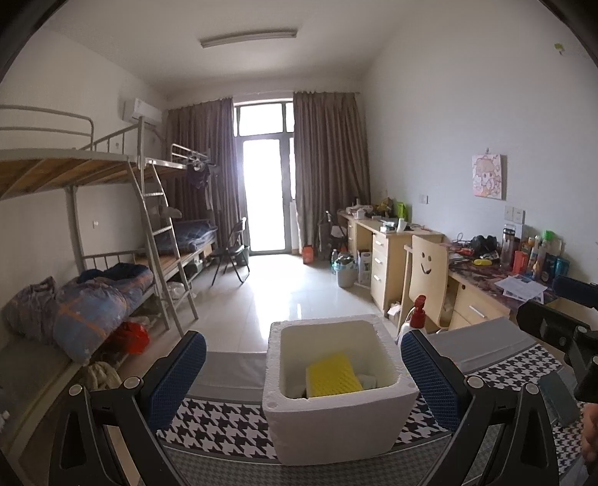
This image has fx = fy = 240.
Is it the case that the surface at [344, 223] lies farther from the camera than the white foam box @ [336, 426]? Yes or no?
Yes.

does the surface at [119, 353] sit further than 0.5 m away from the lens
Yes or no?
Yes.

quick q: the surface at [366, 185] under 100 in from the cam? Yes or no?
No.

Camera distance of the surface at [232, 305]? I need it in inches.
About 89.5 in.

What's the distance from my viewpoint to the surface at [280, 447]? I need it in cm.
About 20.5 cm.

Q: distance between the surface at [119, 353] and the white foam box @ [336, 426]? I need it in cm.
About 176.3 cm.

